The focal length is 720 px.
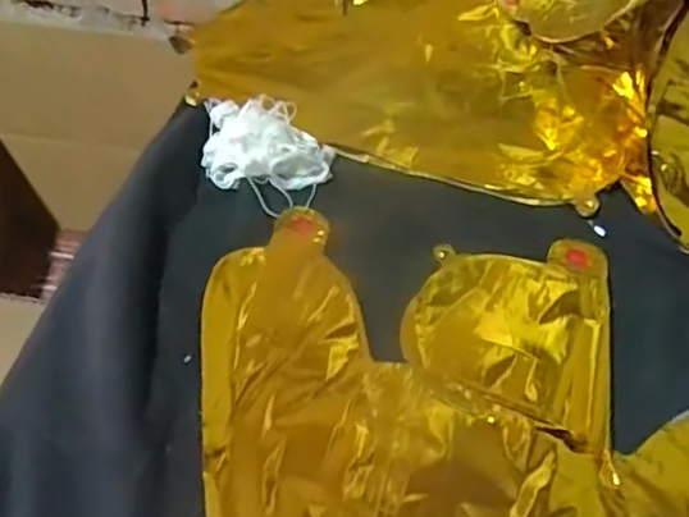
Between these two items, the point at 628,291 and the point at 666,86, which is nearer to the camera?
the point at 628,291

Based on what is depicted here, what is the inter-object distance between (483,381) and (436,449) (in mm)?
56

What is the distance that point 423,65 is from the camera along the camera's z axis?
0.618 meters

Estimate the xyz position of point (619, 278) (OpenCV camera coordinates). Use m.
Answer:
(0.192, 0.014, 0.504)

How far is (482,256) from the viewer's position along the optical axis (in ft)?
1.676

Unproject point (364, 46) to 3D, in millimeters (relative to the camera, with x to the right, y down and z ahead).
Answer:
(18, -188, 640)

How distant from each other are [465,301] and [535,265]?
0.061m

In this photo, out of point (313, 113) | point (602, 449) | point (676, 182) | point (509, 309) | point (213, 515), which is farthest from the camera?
point (313, 113)

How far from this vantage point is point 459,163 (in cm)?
57.6

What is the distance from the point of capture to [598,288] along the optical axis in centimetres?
49.4

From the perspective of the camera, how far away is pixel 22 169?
3.690 feet

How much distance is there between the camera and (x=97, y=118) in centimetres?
111.7

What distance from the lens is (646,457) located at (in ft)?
1.402

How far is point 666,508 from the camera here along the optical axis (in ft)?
1.337

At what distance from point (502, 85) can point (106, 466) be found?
424 millimetres

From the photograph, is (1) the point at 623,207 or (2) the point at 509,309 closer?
(2) the point at 509,309

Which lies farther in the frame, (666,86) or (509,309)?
(666,86)

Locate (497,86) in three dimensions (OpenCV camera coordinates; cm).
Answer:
(12.8, -14.4, 60.5)

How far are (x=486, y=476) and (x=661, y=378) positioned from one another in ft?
0.431

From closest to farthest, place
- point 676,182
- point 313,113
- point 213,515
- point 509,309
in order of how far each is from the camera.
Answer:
point 213,515 < point 509,309 < point 676,182 < point 313,113

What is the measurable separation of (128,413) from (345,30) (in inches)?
15.51

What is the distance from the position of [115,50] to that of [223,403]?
801mm

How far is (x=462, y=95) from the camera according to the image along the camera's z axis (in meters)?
0.603
